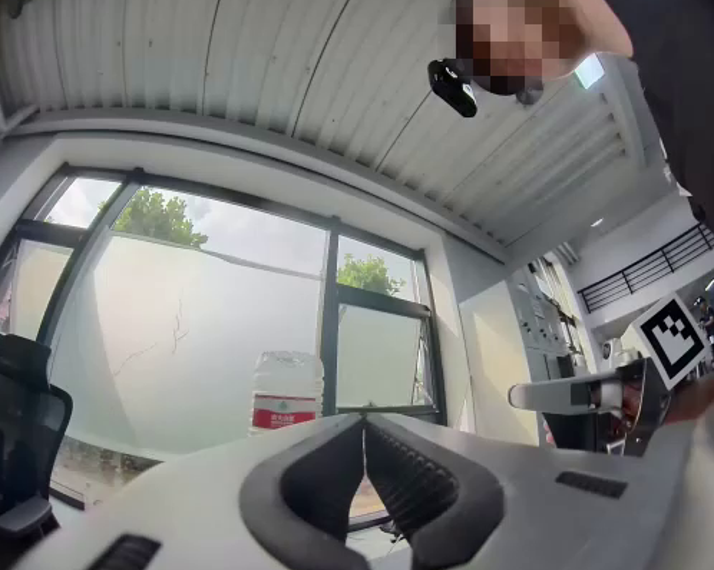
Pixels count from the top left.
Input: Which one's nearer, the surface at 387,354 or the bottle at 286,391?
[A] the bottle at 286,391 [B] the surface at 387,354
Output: [A]
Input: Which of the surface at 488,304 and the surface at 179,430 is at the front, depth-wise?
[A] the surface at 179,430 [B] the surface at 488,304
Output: [A]
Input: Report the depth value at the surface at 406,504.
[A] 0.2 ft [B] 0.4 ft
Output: [A]
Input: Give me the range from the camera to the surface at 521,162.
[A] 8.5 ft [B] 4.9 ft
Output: [B]
